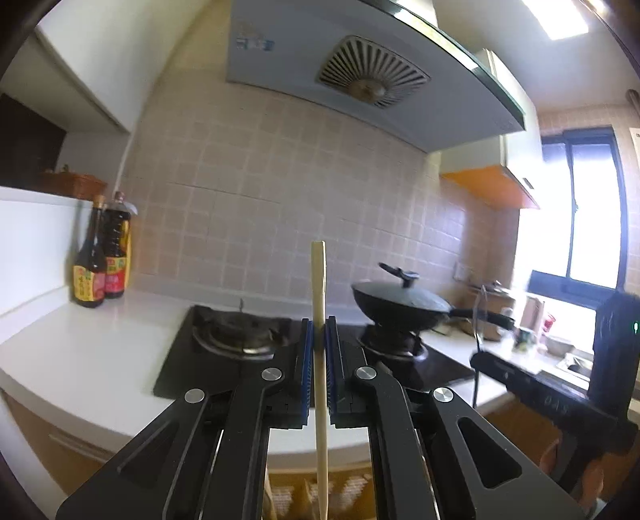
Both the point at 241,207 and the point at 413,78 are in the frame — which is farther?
the point at 241,207

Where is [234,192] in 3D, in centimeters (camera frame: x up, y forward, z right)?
(22.5, 77.5, -28.3)

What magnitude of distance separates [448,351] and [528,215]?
1.148 m

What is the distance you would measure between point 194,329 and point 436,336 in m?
0.856

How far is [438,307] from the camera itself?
0.561m

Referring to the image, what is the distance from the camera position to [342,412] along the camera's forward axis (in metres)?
0.064

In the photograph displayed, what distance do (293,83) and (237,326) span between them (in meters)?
0.786

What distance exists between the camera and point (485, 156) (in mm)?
804

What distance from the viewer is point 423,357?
619 mm

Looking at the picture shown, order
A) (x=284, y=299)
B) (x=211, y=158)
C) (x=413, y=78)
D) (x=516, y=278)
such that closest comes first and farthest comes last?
(x=413, y=78), (x=211, y=158), (x=284, y=299), (x=516, y=278)

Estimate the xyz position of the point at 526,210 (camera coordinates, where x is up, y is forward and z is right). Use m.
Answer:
(0.316, 1.113, 1.266)

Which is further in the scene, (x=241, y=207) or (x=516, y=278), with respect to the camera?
(x=516, y=278)

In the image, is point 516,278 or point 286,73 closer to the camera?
point 286,73

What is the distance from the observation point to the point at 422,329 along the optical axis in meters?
0.581

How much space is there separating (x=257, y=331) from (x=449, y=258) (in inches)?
40.27

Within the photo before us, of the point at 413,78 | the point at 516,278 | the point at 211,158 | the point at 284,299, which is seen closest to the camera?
the point at 413,78

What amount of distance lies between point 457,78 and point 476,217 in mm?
906

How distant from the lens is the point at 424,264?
3.560 ft

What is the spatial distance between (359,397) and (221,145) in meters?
0.857

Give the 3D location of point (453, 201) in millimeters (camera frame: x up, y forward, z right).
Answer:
(298, 1104, 673)

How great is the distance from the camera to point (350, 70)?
589 millimetres

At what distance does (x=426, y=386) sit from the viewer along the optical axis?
46.2cm

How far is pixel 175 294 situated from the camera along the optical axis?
752mm
